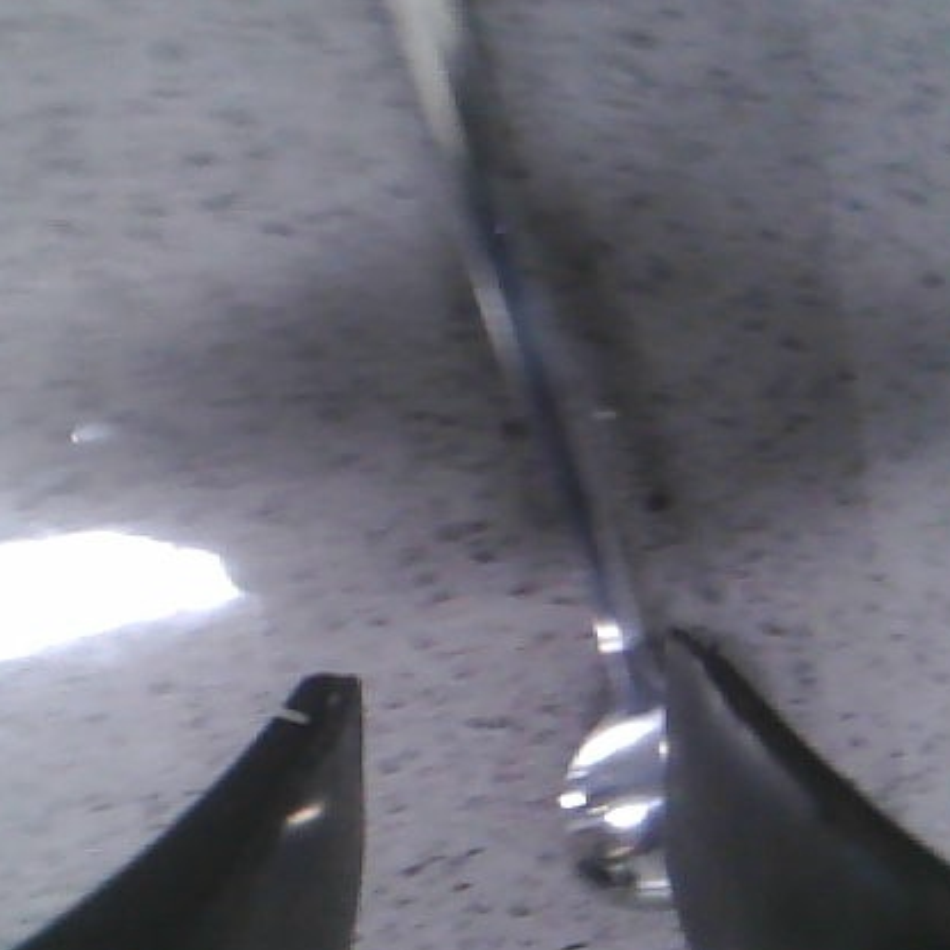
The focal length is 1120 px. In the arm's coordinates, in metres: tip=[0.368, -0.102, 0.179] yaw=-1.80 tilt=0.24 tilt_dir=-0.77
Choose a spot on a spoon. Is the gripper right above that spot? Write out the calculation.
Spoon: at (610, 802)
Where the gripper would land: (470, 581)
Error right in the image ~ 0.023 m
Error up in the image ~ -0.041 m
Image right, in the arm's axes = (cos(yaw), sin(yaw)) = (cos(-1.80), sin(-1.80)) = (-0.227, -0.974)
Image up, in the arm's axes = (-sin(yaw), cos(yaw)) = (0.974, -0.227)
Move = error right * image right + error up * image up = 0.023 * (-0.227, -0.974) + (-0.041) * (0.974, -0.227) = (-0.045, -0.013) m
Goal = tip + move = (0.368, -0.102) + (-0.045, -0.013) = (0.323, -0.115) m
Distance to move = sqrt((-0.045)**2 + (-0.013)**2) = 0.047 m
Lined up (within 0.02 m)? 0.047 >= 0.02, so no
